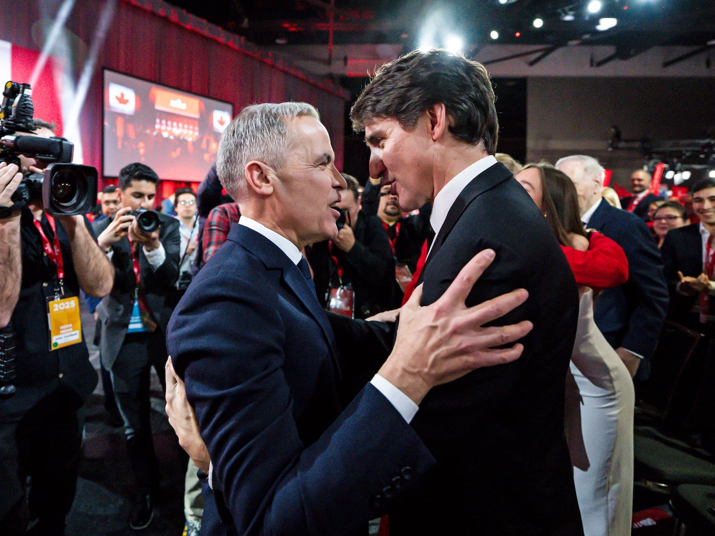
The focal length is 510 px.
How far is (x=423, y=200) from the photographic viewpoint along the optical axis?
1130 millimetres

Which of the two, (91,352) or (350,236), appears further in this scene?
(91,352)

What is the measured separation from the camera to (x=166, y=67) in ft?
25.1

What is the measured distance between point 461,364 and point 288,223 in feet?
1.71

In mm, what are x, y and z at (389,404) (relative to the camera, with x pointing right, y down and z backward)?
(48, 204, -754)

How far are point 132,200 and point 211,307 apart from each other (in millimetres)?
2732

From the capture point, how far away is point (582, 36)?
31.9ft

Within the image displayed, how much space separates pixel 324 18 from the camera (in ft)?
33.8

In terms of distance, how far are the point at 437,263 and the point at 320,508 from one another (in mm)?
423

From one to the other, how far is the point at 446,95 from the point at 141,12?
296 inches

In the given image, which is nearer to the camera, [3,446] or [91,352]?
[3,446]

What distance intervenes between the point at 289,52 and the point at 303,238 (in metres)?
11.7

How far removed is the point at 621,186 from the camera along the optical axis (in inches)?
480

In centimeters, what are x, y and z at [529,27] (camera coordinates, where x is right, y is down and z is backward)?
(280, -391, -818)

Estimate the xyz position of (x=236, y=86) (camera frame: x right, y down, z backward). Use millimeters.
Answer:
(-2125, -3194, -8962)

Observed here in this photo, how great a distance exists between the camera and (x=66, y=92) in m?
6.17

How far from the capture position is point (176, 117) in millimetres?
7876

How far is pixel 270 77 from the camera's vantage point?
961 cm

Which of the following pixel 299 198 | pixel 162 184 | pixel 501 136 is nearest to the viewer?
pixel 299 198

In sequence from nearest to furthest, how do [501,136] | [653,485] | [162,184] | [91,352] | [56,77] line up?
[653,485], [91,352], [56,77], [162,184], [501,136]

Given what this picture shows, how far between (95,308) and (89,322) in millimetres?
3269

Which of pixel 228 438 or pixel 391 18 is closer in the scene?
pixel 228 438

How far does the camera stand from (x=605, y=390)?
193cm
